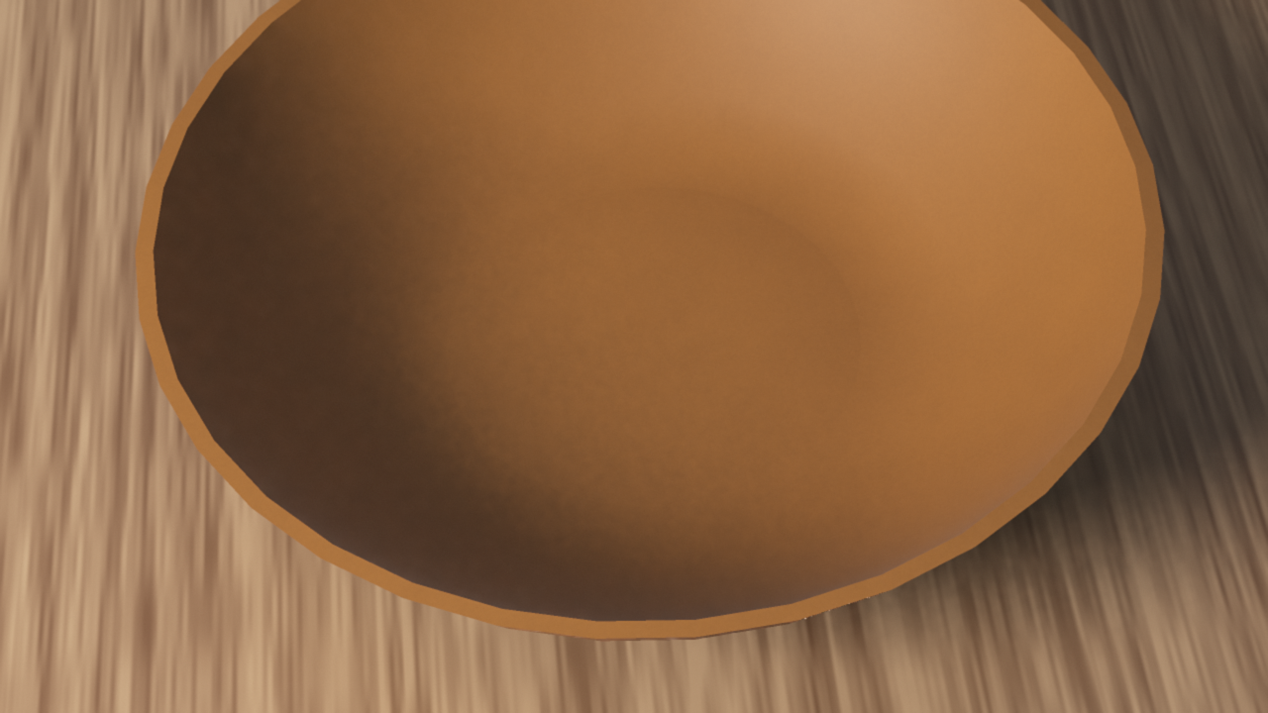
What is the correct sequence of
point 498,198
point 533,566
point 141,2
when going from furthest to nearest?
point 141,2 → point 498,198 → point 533,566

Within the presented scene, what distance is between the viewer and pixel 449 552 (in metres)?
0.411

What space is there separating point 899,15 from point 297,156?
114mm

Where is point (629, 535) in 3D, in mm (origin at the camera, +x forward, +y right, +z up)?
(423, -1, -30)

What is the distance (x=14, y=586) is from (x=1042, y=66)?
200 mm

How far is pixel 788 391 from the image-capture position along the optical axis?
0.442m

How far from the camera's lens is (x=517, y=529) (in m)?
0.425

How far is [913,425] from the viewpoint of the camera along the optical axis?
0.434m

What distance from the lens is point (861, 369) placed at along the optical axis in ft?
1.458

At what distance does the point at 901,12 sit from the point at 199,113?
13.0cm

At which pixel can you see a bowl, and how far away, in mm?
(648,293), 457 mm

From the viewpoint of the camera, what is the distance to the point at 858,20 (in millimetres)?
473

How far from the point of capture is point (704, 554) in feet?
1.375

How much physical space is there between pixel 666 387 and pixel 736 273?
0.096 feet

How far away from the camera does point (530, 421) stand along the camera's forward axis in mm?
440

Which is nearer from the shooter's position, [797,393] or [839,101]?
[797,393]

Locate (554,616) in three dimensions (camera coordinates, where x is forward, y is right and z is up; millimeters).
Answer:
(373, -12, -38)
